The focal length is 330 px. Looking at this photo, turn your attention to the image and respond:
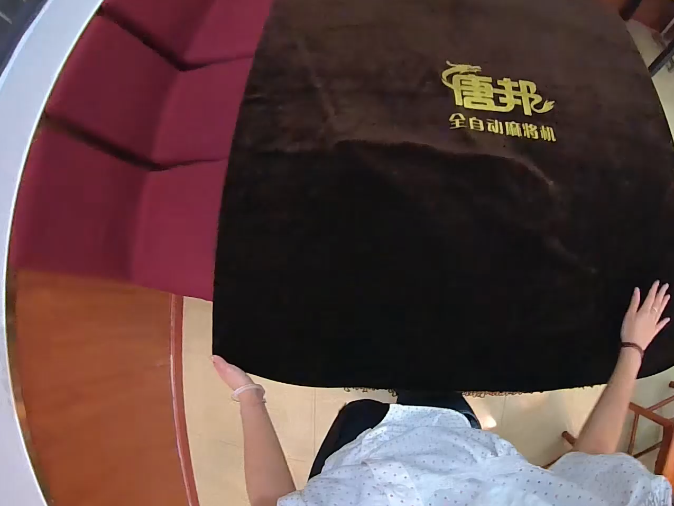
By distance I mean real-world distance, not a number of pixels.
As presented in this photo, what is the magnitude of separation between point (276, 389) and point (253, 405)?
3.380 ft

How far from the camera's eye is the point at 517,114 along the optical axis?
1.645ft

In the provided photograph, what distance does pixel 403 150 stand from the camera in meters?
0.52

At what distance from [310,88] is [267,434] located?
2.034 ft

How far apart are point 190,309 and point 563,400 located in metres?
1.81

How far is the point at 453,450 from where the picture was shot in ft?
0.80

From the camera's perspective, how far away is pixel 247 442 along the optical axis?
0.41 metres

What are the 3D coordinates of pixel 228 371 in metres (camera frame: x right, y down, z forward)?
(-0.195, 0.207, 0.523)

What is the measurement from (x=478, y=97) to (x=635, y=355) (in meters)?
0.55

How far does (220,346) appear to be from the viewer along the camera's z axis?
1.825 ft

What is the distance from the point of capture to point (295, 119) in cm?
57.1

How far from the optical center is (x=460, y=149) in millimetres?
503

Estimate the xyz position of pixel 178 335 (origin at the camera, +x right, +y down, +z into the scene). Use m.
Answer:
(-0.794, 0.401, 1.434)

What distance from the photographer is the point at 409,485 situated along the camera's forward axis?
209 millimetres

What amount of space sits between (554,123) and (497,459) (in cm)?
57.3

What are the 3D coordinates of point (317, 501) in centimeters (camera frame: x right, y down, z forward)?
(-2.3, 20.9, 21.5)

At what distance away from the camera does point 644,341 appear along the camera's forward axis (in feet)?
1.13
